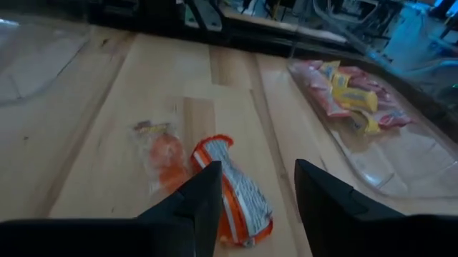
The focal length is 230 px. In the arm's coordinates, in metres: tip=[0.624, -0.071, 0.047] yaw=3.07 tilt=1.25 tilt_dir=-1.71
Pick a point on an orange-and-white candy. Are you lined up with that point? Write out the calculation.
Orange-and-white candy: at (232, 193)
Spot straight below the gripper: (238, 204)
Gap right in the image ≈ -0.003 m
Gap up in the image ≈ 0.006 m
Image right, in the arm's axes = (cos(yaw), sin(yaw)) = (cos(3.07), sin(3.07)) = (-0.997, 0.072)
Image up, in the arm's axes = (-sin(yaw), cos(yaw)) = (-0.072, -0.997)
Move = gap right × image right + gap up × image up = -0.003 × (-0.997, 0.072) + 0.006 × (-0.072, -0.997) = (0.003, -0.006) m
Target = tip + move = (0.624, -0.071) + (0.003, -0.006) = (0.627, -0.077) m
Distance to move = √(0.003² + (-0.006)²) = 0.007 m
Lined up (within 0.02 m)? 0.007 < 0.02, so yes
